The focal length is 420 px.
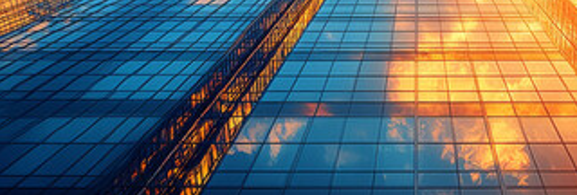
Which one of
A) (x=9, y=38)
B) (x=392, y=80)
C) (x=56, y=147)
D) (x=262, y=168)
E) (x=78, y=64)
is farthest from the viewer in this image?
(x=9, y=38)

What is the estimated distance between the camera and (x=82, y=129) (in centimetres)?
3458

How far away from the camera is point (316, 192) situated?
63.3ft

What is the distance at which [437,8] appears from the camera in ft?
131

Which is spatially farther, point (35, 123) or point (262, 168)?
point (35, 123)

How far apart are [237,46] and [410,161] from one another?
16.8m

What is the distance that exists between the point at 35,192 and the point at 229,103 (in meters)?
10.7

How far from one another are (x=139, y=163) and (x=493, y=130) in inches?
662

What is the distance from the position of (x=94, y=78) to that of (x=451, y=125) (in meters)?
31.0

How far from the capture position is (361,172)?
64.9 feet

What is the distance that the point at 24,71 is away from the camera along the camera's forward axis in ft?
144

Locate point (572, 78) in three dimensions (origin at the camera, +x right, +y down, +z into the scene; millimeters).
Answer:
(18714, -1046, 23652)

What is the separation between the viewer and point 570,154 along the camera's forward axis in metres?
17.5

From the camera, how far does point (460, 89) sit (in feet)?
81.5

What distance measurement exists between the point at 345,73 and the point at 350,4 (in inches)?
656

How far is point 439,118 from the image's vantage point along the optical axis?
2226cm

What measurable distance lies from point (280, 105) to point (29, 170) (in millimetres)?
14599

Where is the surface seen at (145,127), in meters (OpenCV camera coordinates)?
(-8.86, 1.86, 33.78)

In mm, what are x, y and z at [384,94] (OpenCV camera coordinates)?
(6161, -121, 25727)

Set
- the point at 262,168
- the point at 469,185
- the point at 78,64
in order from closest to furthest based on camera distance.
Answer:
the point at 469,185 → the point at 262,168 → the point at 78,64

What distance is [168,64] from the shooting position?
139 feet

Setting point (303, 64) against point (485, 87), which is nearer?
point (485, 87)

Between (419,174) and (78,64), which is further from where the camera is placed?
(78,64)
